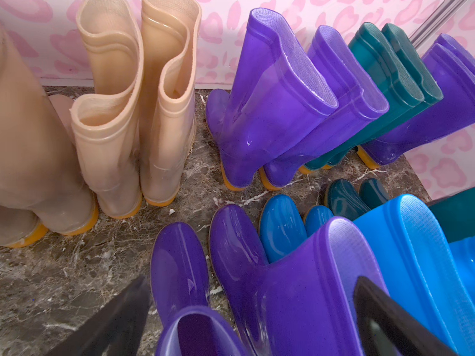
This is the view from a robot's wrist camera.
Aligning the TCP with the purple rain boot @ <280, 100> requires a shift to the right.
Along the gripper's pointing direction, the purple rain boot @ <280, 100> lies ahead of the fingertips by 7 in.
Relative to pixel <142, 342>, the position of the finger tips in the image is higher.
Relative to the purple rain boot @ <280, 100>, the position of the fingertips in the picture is lower.
